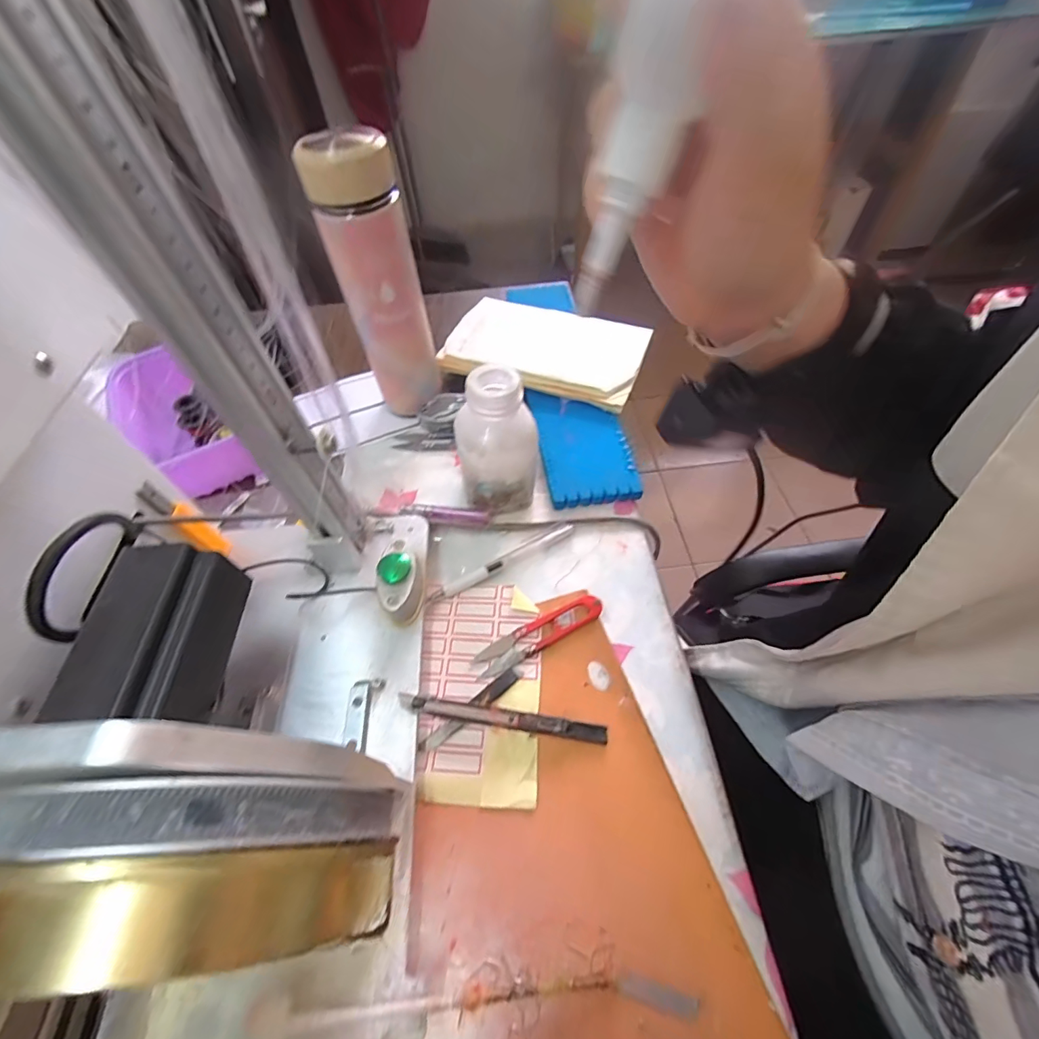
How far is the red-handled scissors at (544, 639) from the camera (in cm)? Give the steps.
Opposite edges: (472, 667), (595, 597)
Physical size across the view ≈ 10.4 cm
Size in the image = √((595 - 472)² + (667 - 597)²) = 142 px
Focal length ≈ 460 px
Depth = focal length × physical size / size in the image = 460 × 10.4 / 142 = 33.7 cm
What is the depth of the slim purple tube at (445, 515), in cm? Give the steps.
Opposite edges: (400, 511), (490, 520)
Physical size across the view ≈ 7.8 cm
Size in the image = √((490 - 400)² + (520 - 511)²) = 90 px
Depth = focal length × physical size / size in the image = 460 × 7.8 / 90 = 39.9 cm
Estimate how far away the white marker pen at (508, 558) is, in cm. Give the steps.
Opposite edges: (427, 603), (571, 524)
Physical size across the view ≈ 13.3 cm
Size in the image = √((571 - 427)² + (603 - 524)²) = 164 px
Depth = focal length × physical size / size in the image = 460 × 13.3 / 164 = 37.3 cm
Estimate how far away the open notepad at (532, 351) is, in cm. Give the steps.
Opposite edges: (452, 330), (638, 374)
Physical size across the view ≈ 21.1 cm
Size in the image = √((638 - 452)² + (374 - 330)²) = 191 px
Depth = focal length × physical size / size in the image = 460 × 21.1 / 191 = 50.8 cm
